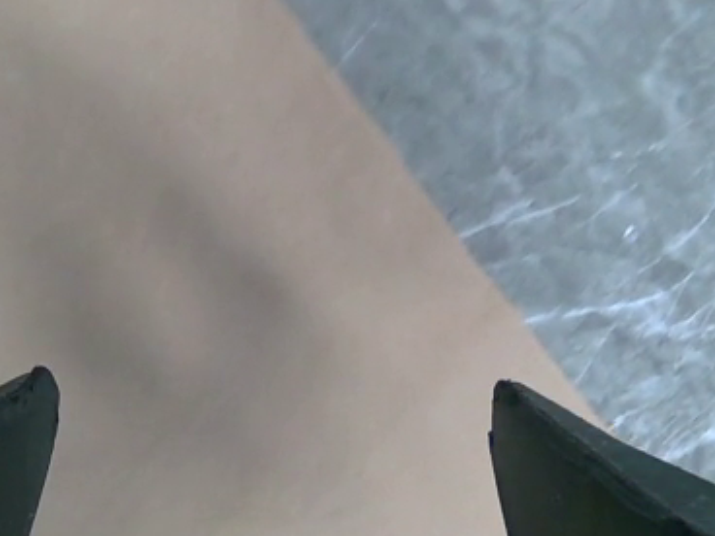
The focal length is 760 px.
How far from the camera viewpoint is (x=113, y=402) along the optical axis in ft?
0.80

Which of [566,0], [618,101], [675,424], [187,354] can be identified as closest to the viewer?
[187,354]

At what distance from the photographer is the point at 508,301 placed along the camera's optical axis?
0.992 feet

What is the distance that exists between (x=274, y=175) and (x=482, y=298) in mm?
98

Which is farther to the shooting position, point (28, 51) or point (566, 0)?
point (566, 0)

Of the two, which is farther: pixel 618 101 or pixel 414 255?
pixel 618 101

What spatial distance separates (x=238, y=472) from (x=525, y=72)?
177mm

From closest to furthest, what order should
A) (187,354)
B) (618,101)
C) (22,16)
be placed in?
(22,16) < (187,354) < (618,101)

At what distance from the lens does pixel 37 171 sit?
216mm

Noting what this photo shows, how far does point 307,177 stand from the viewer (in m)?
0.25

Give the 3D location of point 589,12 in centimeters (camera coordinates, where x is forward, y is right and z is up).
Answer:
(28.3, 8.3, 9.1)

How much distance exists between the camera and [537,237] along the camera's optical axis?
0.984 ft

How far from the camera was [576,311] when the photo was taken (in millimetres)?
319

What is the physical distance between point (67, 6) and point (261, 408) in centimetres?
14.4

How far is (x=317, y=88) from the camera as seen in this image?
246 millimetres

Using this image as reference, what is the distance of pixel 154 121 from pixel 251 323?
0.244 ft

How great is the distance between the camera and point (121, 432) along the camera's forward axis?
248mm

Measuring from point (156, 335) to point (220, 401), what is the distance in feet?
0.11

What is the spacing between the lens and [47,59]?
0.688ft

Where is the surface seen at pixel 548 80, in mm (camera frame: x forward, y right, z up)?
(283, 69, 67)

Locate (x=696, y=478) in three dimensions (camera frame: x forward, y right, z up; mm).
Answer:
(95, 42, -26)

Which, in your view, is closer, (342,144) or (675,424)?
(342,144)

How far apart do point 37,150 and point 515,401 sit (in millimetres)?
155
